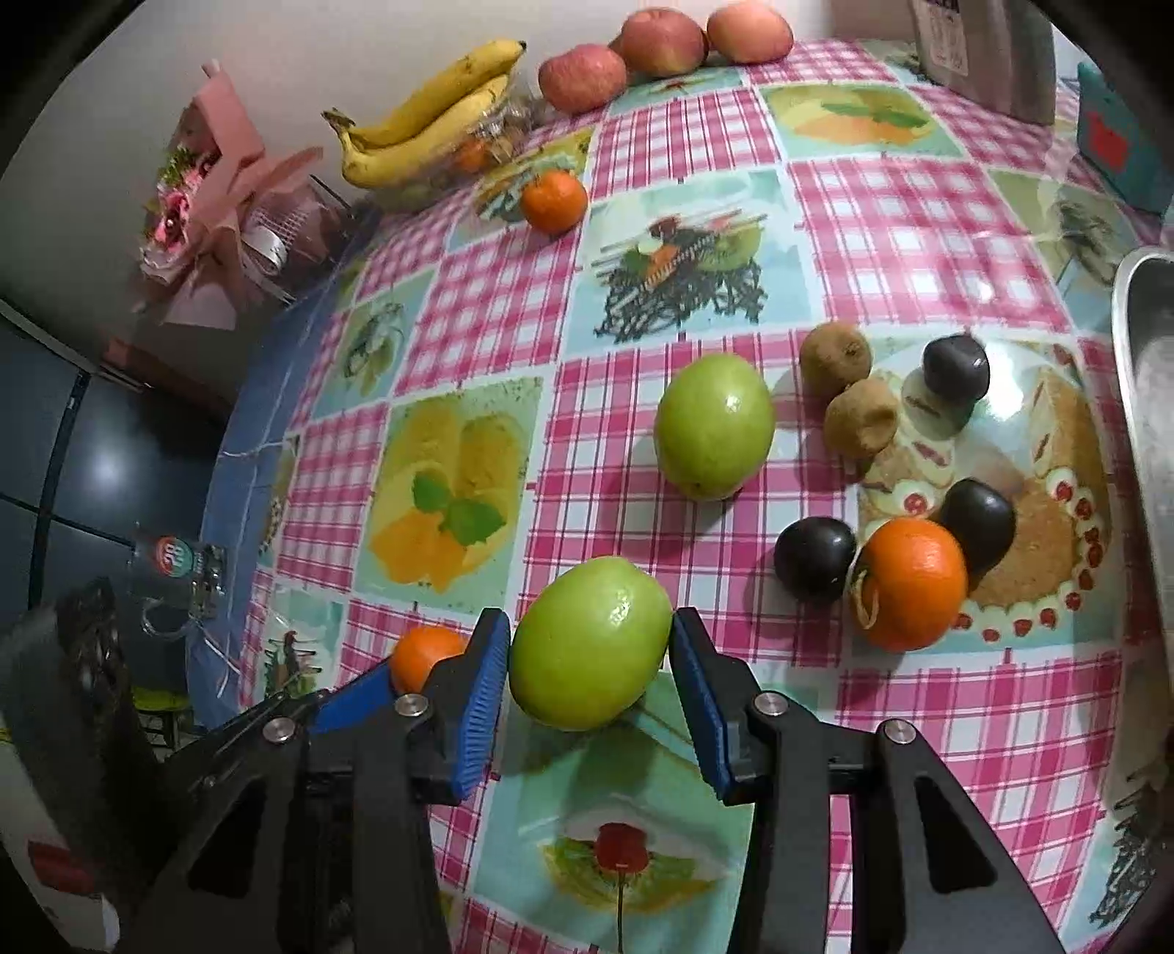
Determine the physical width of the green apple located at x=588, y=647. 3.6 cm.
